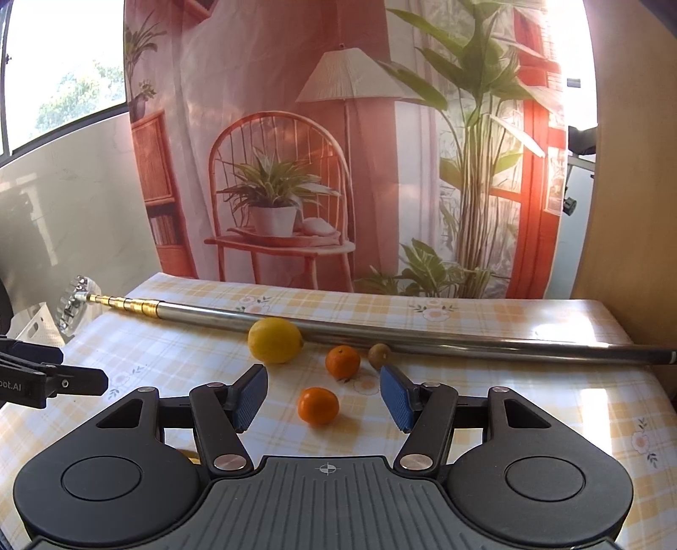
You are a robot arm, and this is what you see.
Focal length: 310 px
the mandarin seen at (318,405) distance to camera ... 10.9 inches
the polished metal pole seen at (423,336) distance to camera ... 13.8 inches
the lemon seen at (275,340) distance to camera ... 13.7 inches
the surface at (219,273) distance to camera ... 38.6 inches
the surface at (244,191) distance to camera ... 31.6 inches
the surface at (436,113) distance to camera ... 21.7 inches
